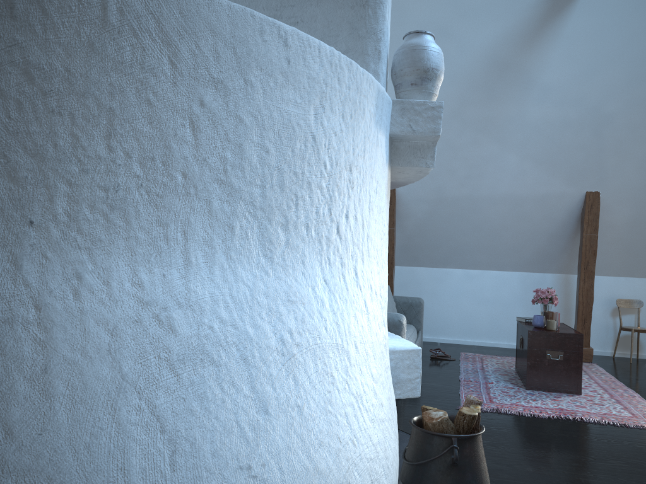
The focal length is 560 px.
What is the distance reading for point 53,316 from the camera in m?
1.02

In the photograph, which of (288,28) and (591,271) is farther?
(591,271)

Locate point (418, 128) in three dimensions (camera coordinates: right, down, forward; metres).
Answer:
(0.35, -0.41, 2.03)

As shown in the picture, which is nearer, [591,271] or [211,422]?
[211,422]

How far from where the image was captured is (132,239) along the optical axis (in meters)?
1.15

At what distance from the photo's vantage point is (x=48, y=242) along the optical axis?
1072 mm

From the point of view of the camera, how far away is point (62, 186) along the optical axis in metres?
1.10

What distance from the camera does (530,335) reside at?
461cm

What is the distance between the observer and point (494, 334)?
23.0 feet

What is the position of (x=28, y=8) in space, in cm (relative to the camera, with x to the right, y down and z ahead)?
(-57, -45, 108)

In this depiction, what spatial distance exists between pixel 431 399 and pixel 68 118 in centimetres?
359

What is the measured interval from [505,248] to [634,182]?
5.13ft

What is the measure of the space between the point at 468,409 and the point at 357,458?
4.05 ft

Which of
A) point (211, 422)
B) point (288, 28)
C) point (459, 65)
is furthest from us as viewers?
point (459, 65)

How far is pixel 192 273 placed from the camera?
1.20 metres

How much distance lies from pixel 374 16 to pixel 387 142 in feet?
1.54

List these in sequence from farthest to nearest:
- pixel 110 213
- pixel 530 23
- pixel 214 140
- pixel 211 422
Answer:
pixel 530 23 → pixel 214 140 → pixel 110 213 → pixel 211 422

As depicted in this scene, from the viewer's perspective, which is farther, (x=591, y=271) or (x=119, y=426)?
(x=591, y=271)

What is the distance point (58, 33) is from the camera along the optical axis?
3.60 ft

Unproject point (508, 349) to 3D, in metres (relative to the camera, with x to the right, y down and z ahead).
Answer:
(2.27, 1.31, 6.83)

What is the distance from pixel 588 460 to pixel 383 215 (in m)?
1.98

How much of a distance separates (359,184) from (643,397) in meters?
3.99

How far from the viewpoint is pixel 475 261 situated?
7.00m
